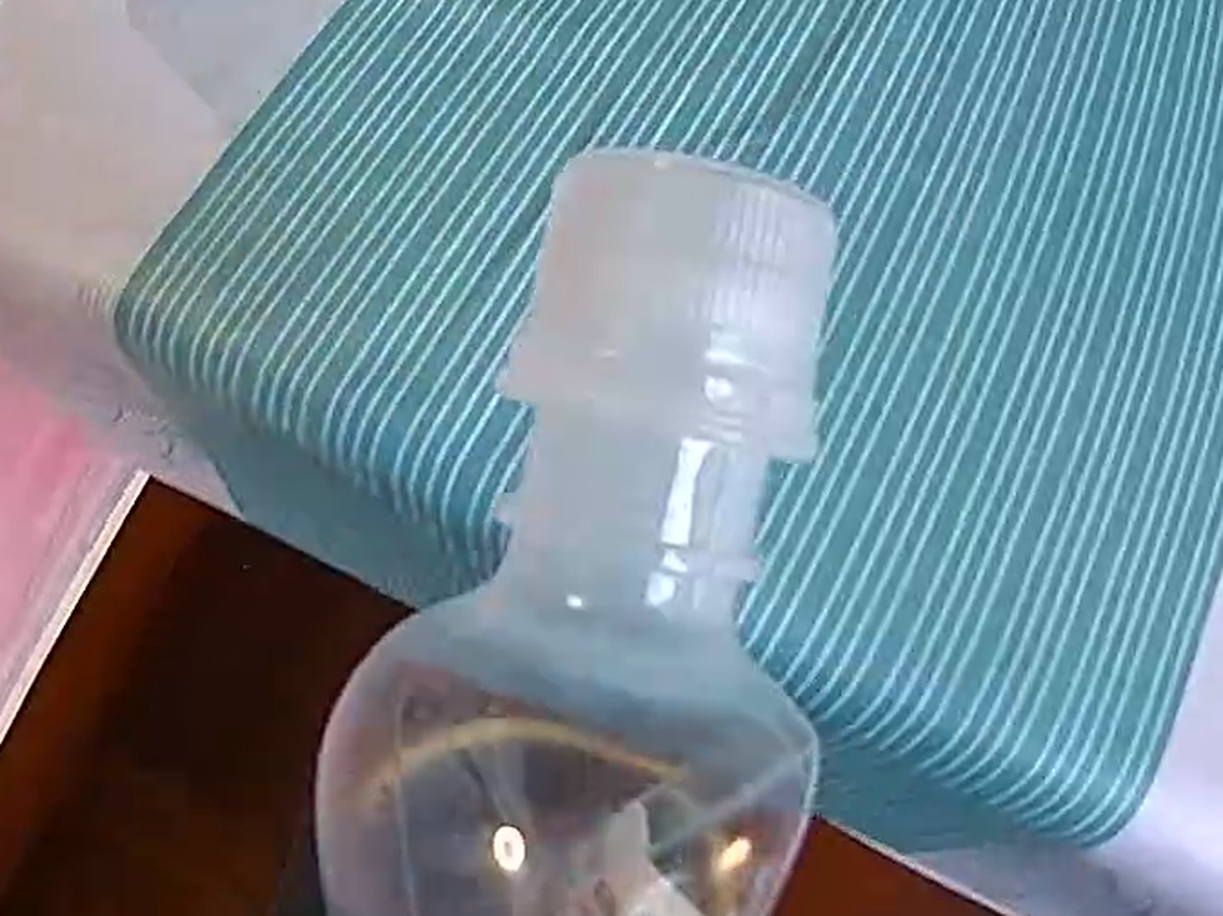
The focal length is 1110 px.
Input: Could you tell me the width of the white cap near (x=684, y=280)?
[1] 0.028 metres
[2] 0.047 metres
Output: [1] 0.028 metres
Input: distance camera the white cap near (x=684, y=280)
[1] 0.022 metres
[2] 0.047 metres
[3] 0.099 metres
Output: [3] 0.099 metres
